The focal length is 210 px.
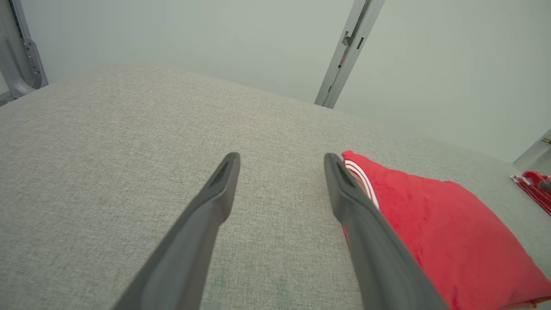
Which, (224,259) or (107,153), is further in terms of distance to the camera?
(107,153)

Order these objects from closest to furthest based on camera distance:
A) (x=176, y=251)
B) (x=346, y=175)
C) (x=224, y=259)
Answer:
(x=176, y=251), (x=346, y=175), (x=224, y=259)

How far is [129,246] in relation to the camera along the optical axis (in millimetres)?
153

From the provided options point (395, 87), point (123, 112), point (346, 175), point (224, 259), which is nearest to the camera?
point (346, 175)

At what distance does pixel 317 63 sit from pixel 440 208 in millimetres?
583

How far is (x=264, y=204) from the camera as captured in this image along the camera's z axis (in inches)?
8.18

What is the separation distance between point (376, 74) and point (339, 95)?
0.438 ft

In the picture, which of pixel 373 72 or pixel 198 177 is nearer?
pixel 198 177

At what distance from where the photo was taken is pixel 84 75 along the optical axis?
32.9 cm

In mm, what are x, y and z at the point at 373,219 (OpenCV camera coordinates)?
(32, 24, 69)

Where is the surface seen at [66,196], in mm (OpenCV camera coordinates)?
(-173, 40, 165)

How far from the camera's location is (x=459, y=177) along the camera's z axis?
35.2cm

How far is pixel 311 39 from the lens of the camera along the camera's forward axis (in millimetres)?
644

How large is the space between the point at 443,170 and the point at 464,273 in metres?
0.23

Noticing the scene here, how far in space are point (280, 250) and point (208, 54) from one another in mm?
665

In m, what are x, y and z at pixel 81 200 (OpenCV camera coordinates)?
(-0.161, 0.043, 0.166)

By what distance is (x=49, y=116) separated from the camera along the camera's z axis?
0.23 m

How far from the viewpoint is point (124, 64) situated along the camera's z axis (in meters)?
0.39

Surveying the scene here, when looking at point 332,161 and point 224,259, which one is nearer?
point 332,161

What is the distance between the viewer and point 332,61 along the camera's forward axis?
2.245 ft

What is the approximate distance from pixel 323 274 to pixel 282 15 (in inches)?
25.88

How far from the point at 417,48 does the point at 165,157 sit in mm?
789

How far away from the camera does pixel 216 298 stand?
0.475 feet
